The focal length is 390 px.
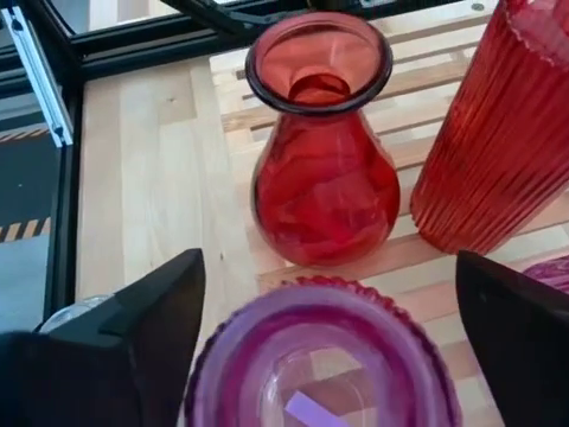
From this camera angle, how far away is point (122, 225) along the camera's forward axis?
40.8 cm

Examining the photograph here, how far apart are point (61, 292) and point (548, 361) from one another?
0.407m

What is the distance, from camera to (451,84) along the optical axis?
0.239 meters

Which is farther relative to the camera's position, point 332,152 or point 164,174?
point 164,174

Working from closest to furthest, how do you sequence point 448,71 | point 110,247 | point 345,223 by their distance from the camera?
point 345,223 < point 448,71 < point 110,247

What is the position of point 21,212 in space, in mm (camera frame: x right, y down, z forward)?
(-977, -2, 1449)

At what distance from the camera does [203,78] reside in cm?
50.1

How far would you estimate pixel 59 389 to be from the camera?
0.046 meters

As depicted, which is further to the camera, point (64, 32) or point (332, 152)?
point (64, 32)

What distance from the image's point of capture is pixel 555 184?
13.5cm

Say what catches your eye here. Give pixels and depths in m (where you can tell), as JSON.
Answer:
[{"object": "ribbed red vase", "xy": [535, 131], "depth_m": 0.119}, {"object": "pink vase", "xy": [323, 357]}, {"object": "round red vase", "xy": [323, 179], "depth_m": 0.135}]

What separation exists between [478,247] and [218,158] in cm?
31.4

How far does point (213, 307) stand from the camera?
1.164 feet

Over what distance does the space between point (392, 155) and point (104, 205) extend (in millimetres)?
330

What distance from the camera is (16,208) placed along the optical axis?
57.62 inches

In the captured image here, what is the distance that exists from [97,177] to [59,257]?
101 mm

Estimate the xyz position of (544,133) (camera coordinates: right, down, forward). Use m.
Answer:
(0.082, -0.025, 0.118)

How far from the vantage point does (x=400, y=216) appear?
203 mm
